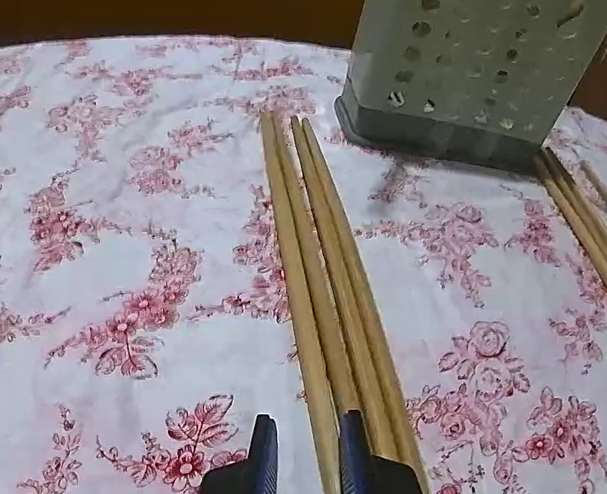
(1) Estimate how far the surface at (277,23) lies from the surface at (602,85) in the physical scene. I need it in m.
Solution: ~1.255 m
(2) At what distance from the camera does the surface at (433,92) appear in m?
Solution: ~0.234 m
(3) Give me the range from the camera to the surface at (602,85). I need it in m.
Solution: ~1.478 m
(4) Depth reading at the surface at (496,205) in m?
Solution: ~0.238 m
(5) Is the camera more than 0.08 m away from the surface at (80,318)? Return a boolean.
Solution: True
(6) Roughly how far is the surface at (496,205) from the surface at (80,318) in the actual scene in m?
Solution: ~0.209 m
